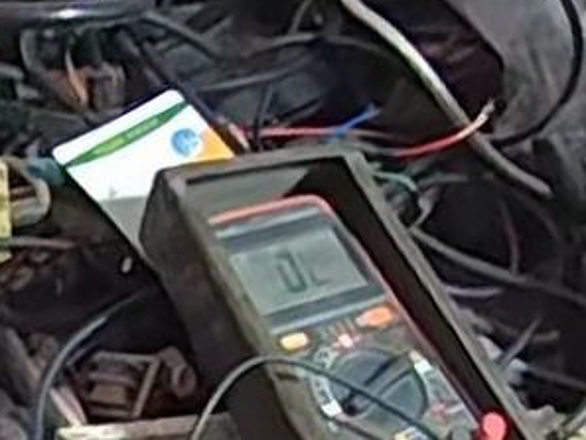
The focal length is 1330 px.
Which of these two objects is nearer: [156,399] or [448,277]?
[156,399]

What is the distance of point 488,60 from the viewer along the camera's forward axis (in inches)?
37.33

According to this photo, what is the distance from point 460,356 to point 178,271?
135mm

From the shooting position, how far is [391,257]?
25.40 inches

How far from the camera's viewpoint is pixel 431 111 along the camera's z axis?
2.934 ft

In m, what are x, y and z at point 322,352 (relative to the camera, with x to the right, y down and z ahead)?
(0.013, 0.059, 0.598)

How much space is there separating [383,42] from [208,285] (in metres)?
0.323

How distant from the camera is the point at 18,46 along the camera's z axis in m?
0.721

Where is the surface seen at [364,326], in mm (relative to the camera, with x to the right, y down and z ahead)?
(33, 49, 615)

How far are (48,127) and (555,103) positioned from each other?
37.9cm

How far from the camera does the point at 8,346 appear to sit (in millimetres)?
686

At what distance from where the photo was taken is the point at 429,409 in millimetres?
590

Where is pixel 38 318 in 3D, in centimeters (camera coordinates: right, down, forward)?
(-13.4, 5.2, 69.4)

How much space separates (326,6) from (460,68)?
0.122 m

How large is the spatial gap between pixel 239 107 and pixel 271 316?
31.9 centimetres

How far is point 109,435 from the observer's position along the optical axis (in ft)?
1.952

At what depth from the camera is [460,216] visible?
2.817ft

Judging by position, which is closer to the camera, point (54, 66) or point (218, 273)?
point (218, 273)

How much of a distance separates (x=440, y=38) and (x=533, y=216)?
0.732 feet

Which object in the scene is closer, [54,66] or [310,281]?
[310,281]

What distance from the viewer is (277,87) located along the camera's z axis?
0.902 meters
